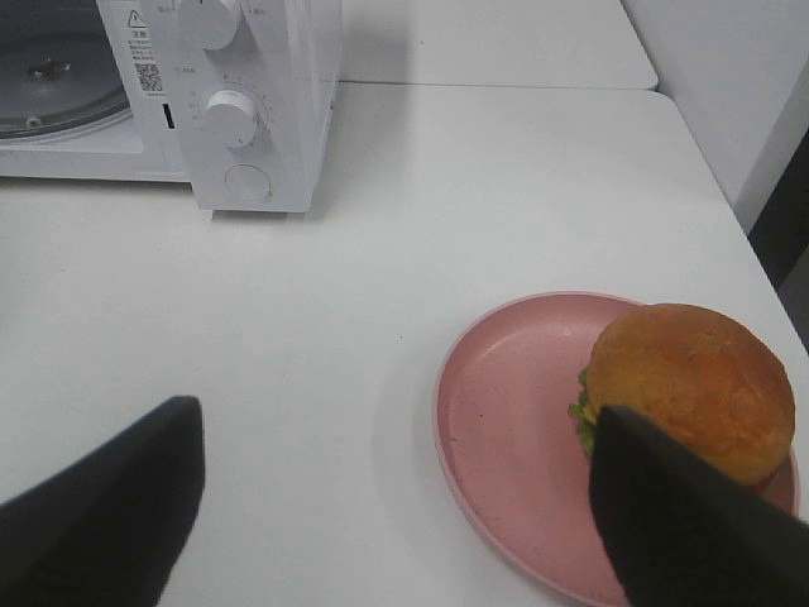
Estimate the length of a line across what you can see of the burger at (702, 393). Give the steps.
Actual span: about 10.2 cm
Opposite edges: (583, 370), (794, 411)
Span in the image = sqrt((794 - 583)^2 + (411 - 370)^2) = 215 px
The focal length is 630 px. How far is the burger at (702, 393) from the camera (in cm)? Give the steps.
Distance from the camera = focal length * actual span / span in the image = 630 * 10.2 / 215 = 29.9 cm
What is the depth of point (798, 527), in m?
0.079
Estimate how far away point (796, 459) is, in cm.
38.8
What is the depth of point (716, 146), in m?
0.595
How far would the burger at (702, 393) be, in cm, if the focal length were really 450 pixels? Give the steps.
Distance from the camera = focal length * actual span / span in the image = 450 * 10.2 / 215 = 21.3 cm
